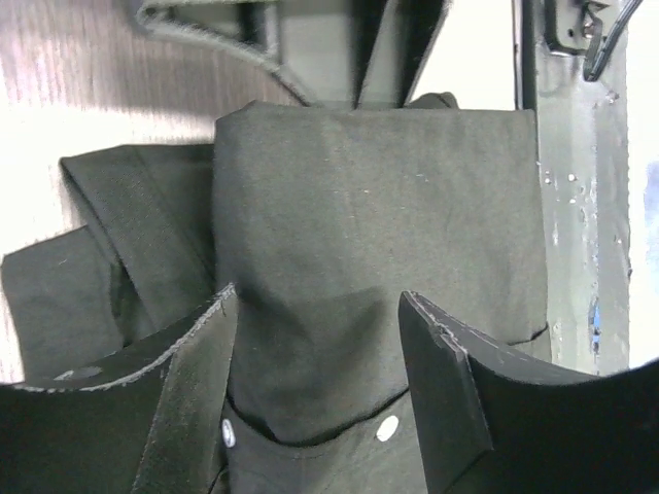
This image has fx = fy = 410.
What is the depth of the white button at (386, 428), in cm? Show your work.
Real size ≈ 1.1 cm
Opposite edges: (381, 440), (393, 416)
Size in pixels = √((393 - 381)² + (440 - 416)²) = 27 px
Depth = focal length · real size / size in pixels = 410 · 1.1 / 27 = 16.7 cm
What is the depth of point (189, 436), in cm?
9.4
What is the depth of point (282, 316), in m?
0.145
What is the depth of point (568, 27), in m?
0.286
